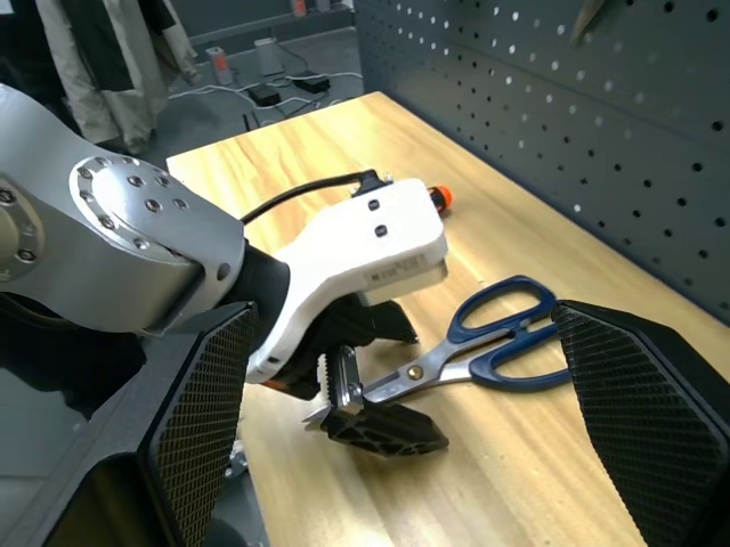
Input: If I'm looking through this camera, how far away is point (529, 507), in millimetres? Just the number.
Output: 216
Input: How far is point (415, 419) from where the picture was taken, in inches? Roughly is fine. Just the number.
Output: 9
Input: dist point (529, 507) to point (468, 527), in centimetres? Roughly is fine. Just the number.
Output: 3
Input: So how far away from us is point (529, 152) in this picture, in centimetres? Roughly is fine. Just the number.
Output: 39
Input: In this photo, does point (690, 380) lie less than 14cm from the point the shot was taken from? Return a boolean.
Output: True
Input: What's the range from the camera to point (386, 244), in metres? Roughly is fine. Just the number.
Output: 0.17
